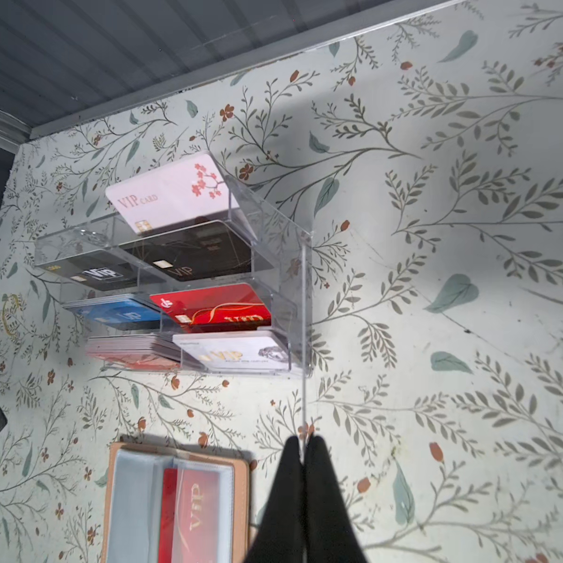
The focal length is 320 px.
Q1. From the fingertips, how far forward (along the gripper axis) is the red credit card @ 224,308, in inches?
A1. 4.5 inches.

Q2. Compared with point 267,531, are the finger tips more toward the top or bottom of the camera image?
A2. Top.

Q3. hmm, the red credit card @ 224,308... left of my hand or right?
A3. Left.

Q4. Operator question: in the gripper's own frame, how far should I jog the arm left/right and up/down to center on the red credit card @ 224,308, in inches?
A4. 2.0 inches to the left, 0.9 inches down.

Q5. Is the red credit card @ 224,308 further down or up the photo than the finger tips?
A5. Up.

